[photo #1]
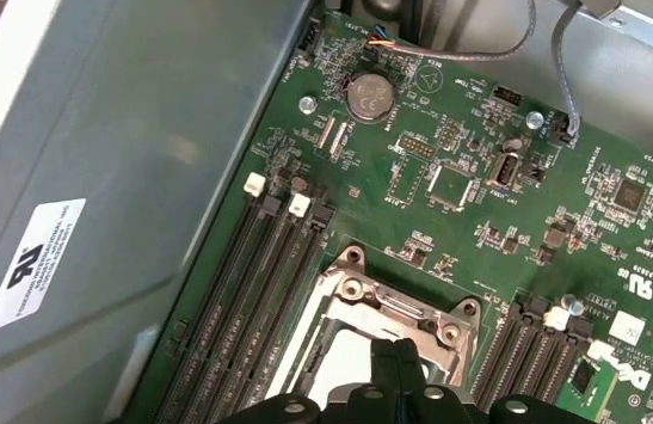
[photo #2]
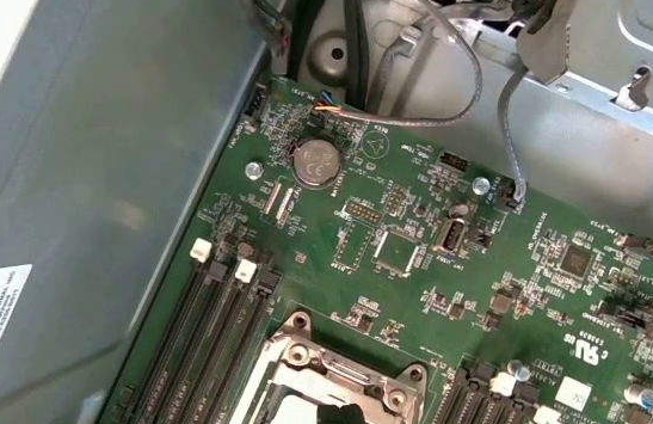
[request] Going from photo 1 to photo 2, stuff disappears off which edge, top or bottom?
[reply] bottom
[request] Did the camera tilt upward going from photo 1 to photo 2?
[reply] yes
